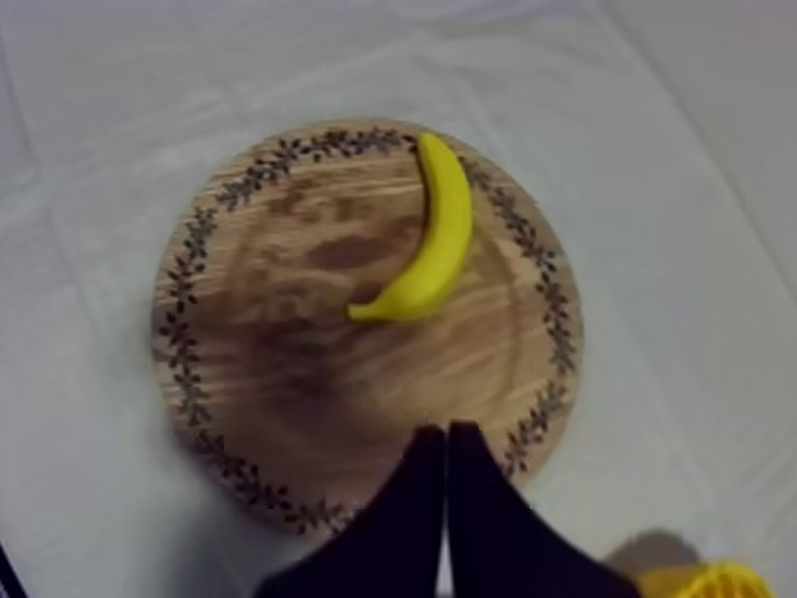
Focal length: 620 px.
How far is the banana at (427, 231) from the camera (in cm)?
44.6
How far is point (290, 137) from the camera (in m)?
0.429
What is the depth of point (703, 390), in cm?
49.5
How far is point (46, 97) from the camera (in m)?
0.385
